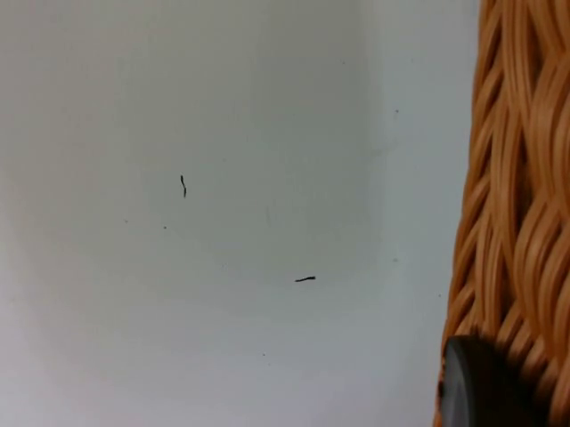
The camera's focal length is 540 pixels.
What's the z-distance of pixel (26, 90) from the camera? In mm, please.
296 mm
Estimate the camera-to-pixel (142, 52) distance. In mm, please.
311 mm
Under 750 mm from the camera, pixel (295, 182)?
yes
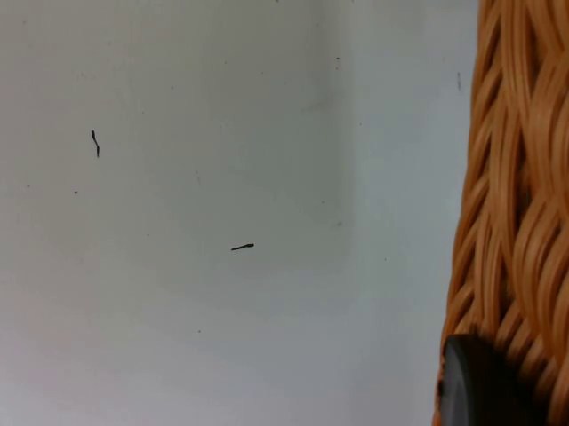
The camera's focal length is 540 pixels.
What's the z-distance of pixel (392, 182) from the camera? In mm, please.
366 mm
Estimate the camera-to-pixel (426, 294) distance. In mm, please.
397 mm
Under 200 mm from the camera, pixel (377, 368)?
no
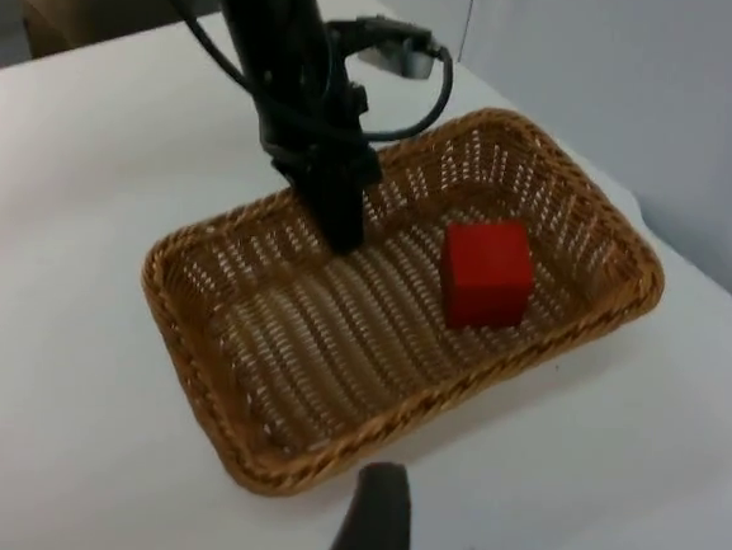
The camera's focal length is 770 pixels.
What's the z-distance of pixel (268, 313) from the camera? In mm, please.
603 mm
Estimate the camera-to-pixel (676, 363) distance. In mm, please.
642 mm
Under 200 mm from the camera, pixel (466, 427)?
no
